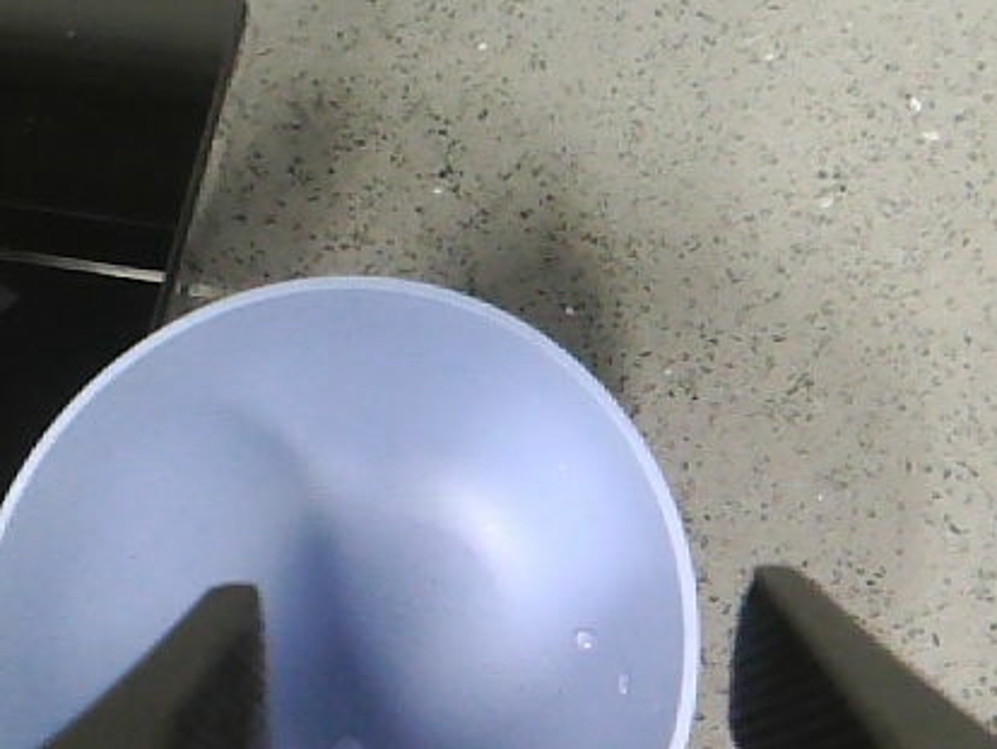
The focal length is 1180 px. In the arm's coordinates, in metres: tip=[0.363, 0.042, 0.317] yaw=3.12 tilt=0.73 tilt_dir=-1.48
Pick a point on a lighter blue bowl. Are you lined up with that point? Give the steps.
Lighter blue bowl: pixel (444, 511)
Where the gripper would land if lowered vertically: (592, 730)
Error right in the picture ≈ -0.036 m
Error up in the picture ≈ 0.055 m
Picture right, in the arm's axes = (cos(yaw), sin(yaw)) = (cos(3.12), sin(3.12)) = (-1.000, 0.022)
Picture up, in the arm's axes = (-sin(yaw), cos(yaw)) = (-0.022, -1.000)
Move = error right × picture right + error up × picture up = -0.036 × (-1.000, 0.022) + 0.055 × (-0.022, -1.000) = (0.035, -0.056) m
Goal = tip + move = (0.363, 0.042) + (0.035, -0.056) = (0.398, -0.014) m
Distance to move = √(0.035² + (-0.056)²) = 0.066 m
Lined up (within 0.02 m)? 0.066 ≥ 0.02, so no
